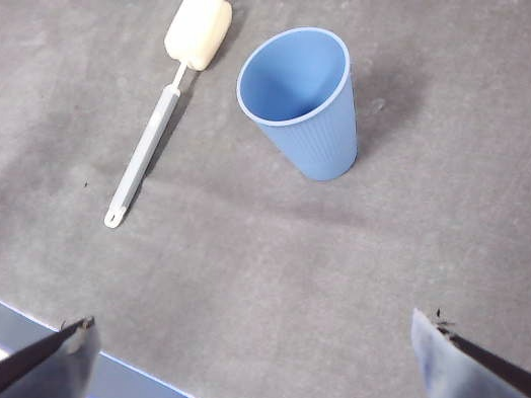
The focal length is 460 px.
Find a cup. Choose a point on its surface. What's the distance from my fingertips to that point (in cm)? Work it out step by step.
Where the fingertips would meet: pixel (259, 329), depth ≈ 13.4 cm
Cup: pixel (294, 83), depth ≈ 38.2 cm
Forward = object depth - fingertip depth = 38.2 - 13.4 = 24.8 cm
Right of the fingertips ≈ 2.8 cm
Down from the fingertips ≈ -15.8 cm
Distance = √(forward² + right² + down²) = √(24.8² + 2.8² + (-15.8)²) = 29.5 cm
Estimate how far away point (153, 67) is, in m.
0.55
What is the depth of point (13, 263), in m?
0.52
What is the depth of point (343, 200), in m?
0.40
